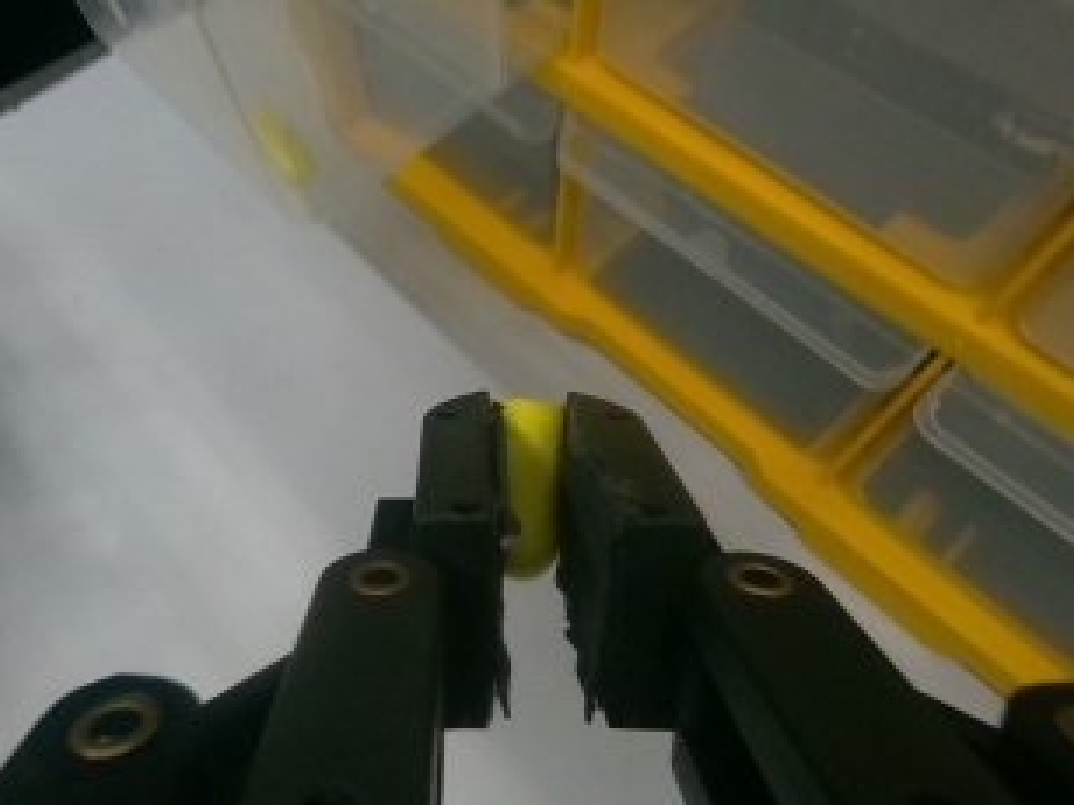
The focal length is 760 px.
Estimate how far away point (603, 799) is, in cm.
23.5
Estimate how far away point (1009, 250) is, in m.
0.15
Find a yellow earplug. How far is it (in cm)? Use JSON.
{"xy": [540, 470], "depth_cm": 10.0}
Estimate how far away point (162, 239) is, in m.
0.35
